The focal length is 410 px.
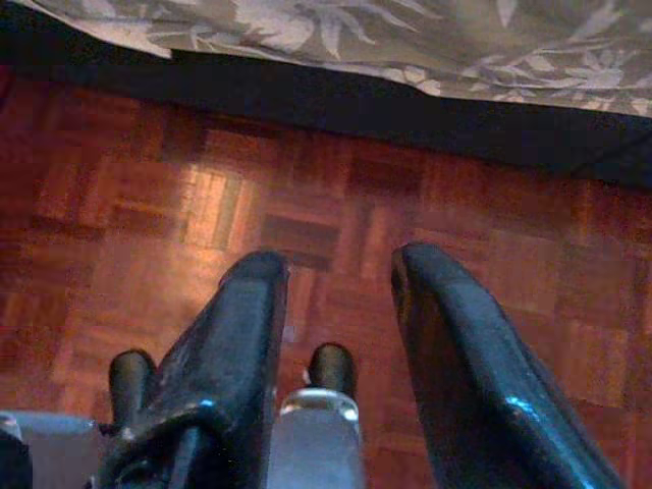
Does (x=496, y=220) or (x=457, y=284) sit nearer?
(x=457, y=284)

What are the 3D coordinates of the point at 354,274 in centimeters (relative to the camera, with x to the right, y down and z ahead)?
(5.6, 5.6, 68.2)

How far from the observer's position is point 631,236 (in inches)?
27.73

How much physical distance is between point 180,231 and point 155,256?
0.057 metres

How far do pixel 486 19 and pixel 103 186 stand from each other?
2.004 ft

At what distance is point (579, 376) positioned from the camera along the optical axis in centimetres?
68.0

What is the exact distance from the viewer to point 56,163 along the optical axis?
2.235 feet

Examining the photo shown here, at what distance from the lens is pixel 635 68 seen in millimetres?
466

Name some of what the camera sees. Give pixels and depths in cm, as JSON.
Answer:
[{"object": "reddish parquet floor", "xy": [154, 204], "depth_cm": 67.7}]

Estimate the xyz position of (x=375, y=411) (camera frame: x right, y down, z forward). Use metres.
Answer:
(0.090, 0.277, 0.662)

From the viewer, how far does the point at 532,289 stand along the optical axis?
2.277ft

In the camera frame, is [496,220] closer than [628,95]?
No

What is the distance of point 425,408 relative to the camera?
0.078 meters

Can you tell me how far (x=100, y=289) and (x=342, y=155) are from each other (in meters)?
0.456

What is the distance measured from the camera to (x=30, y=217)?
0.672 m

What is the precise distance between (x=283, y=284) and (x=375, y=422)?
649 millimetres

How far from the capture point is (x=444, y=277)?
0.249 feet
